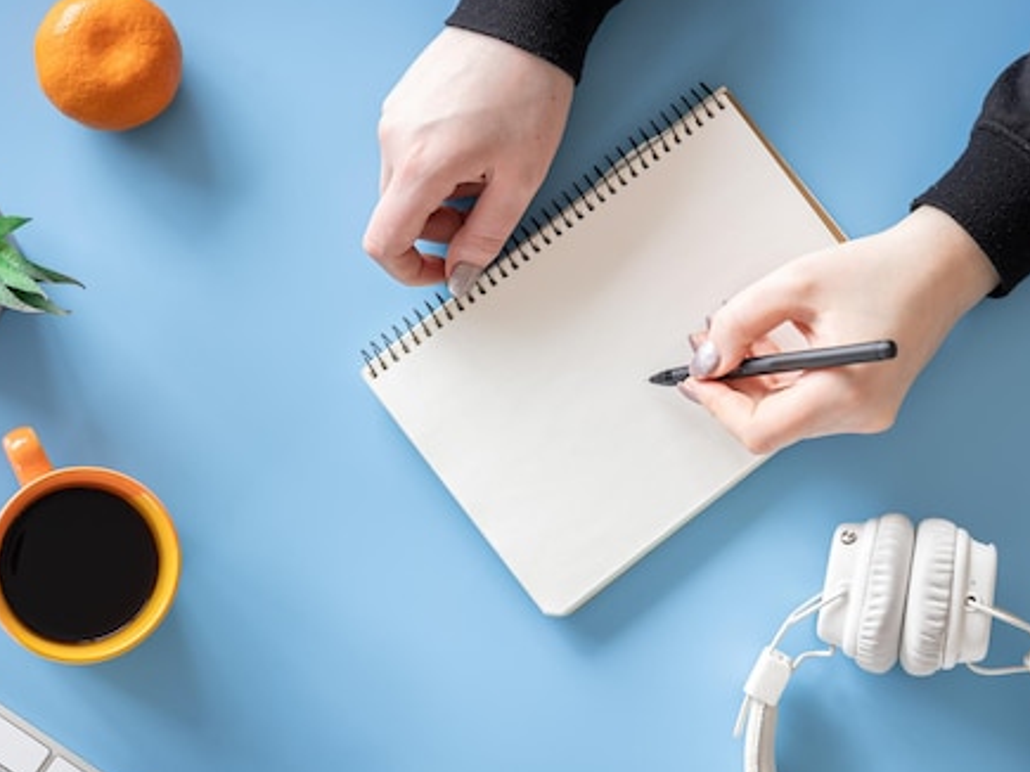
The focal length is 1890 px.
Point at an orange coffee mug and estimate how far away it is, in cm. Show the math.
Position in the image: (79, 557)
Endpoints: (22, 429), (119, 654)
Apparent size = sqrt((119 - 22)**2 + (654 - 429)**2) = 245 px
Physical size ~ 11.2 cm
Depth = focal length * physical size / apparent size = 1890 * 11.2 / 245 = 86.4 cm
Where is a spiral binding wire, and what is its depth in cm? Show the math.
Position in the image: (552, 221)
Endpoints: (368, 368), (718, 93)
Apparent size = sqrt((718 - 368)**2 + (368 - 93)**2) = 445 px
Physical size ~ 21.2 cm
Depth = focal length * physical size / apparent size = 1890 * 21.2 / 445 = 90.0 cm
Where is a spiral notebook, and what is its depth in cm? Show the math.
Position in the image: (595, 351)
Endpoints: (486, 536), (742, 110)
Apparent size = sqrt((742 - 486)**2 + (536 - 110)**2) = 497 px
Physical size ~ 23.7 cm
Depth = focal length * physical size / apparent size = 1890 * 23.7 / 497 = 90.1 cm
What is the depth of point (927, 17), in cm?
91.1
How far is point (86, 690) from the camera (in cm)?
92.0
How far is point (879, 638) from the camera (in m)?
0.856
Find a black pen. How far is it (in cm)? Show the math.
Position in the image: (794, 361)
Endpoints: (652, 380), (896, 349)
Apparent size = sqrt((896 - 652)**2 + (380 - 349)**2) = 246 px
Physical size ~ 10.6 cm
Depth = focal length * physical size / apparent size = 1890 * 10.6 / 246 = 81.4 cm
